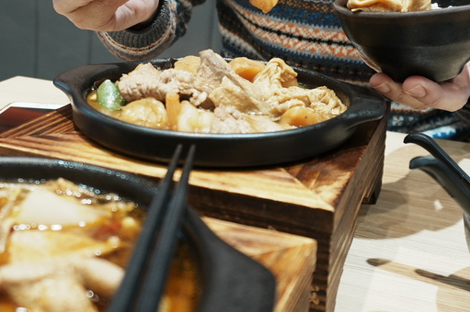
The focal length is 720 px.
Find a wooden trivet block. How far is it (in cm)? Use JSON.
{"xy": [249, 191], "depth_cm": 46.0}
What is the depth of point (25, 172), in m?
0.40
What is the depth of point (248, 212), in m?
0.46
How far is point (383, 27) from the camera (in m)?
0.55
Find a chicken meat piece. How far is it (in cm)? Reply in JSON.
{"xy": [51, 284], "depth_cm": 33.3}
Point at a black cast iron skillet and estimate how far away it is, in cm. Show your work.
Position in the image: (217, 143)
Opposite edges: (74, 116), (378, 118)
Apparent size = √((378 − 74)² + (118 − 116)²) = 304 px
Physical size ≈ 21.3 cm
Distance from the camera = focal length × physical size / apparent size = 720 × 21.3 / 304 = 50.4 cm
